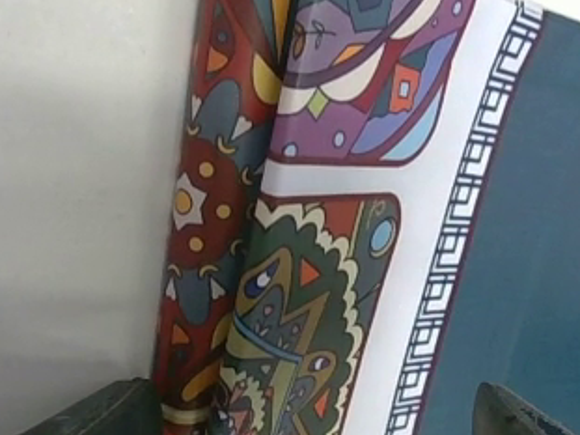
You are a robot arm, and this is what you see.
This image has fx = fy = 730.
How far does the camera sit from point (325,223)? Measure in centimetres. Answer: 15.0 centimetres
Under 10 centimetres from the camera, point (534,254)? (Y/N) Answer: N
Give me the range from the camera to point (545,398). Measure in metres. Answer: 0.241 metres
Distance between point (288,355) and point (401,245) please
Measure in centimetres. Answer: 3.8 centimetres
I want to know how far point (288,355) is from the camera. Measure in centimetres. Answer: 15.5 centimetres
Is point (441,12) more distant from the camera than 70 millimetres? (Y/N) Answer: Y
